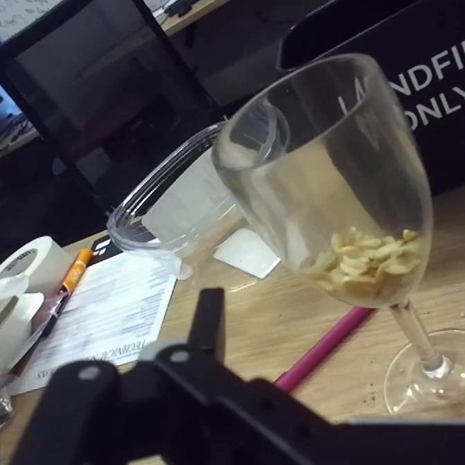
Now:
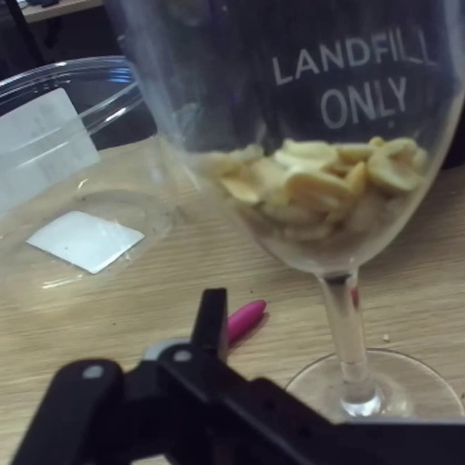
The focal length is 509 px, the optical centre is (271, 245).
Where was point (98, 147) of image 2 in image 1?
hidden
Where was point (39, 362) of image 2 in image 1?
[237, 344]
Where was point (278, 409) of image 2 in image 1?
on the gripper
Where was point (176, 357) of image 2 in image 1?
on the gripper
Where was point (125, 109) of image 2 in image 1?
hidden
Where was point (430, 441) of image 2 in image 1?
on the gripper
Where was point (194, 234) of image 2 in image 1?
hidden
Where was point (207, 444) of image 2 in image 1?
on the gripper
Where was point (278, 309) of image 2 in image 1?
hidden
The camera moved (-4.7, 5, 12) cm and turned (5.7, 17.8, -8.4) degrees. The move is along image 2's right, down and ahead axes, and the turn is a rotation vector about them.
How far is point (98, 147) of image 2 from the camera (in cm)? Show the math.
Match in image 1: hidden, so can't triangulate
Estimated depth: about 30.4 cm
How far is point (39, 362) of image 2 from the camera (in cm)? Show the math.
Match in image 1: (237, 344)
Lens distortion: small
Without the rotation = (237, 344) rotated by (-5.7, -17.8, 8.4) degrees = (46, 389)
Parallax in y = 389 - 362 = 27 px
Pixels from centre = 389 - 245 = 144 px
Depth = (focal length * move down - pixels from centre * move ahead) / parallax = (509 * 5 - 144 * 12) / 27 = (2545 - 1728) / 27 = 817 / 27 = 30.3 cm
